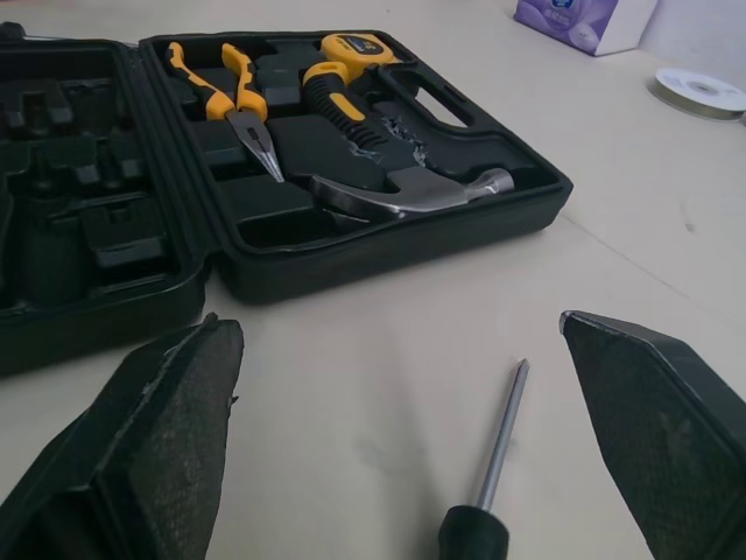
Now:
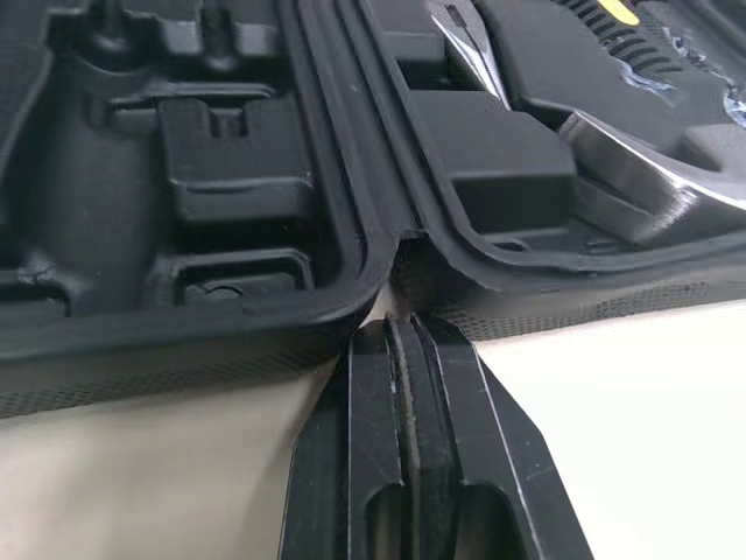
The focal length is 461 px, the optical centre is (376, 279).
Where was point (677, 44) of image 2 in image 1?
[393, 125]
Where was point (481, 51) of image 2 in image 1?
[267, 151]
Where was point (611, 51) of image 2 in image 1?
[348, 137]
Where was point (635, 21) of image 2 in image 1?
[362, 118]
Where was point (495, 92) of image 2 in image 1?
[274, 173]
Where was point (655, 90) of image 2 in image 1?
[369, 156]
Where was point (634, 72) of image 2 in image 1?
[359, 147]
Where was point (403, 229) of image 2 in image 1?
[210, 248]
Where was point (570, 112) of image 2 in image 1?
[311, 177]
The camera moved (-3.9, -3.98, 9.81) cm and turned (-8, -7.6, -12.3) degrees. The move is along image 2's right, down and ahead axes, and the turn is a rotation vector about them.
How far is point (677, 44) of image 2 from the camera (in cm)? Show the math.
In image 1: (393, 125)
Lens distortion: small
Without the rotation = (393, 125) rotated by (8, 7.6, 12.3) degrees = (500, 61)
Shift in x = 500 − 677 = -177 px
Pixels from centre = 500 − 376 = 124 px
Depth = (focal length × move right − pixels from centre × move ahead) / shift = (461 × (-3.9) − 124 × 9.81) / (-177) = (-1797.9 − 1216.44) / (-177) = -3014.34 / (-177) = 17.0 cm
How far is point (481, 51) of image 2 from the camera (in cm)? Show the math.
In image 1: (267, 151)
Lens distortion: small
Without the rotation = (267, 151) rotated by (8, 7.6, 12.3) degrees = (363, 67)
Shift in x = 363 − 481 = -118 px
Pixels from centre = 363 − 376 = -13 px
Depth = (focal length × move right − pixels from centre × move ahead) / shift = (461 × (-3.9) − (-13) × 9.81) / (-118) = (-1797.9 − (-127.53)) / (-118) = -1670.37 / (-118) = 14.2 cm
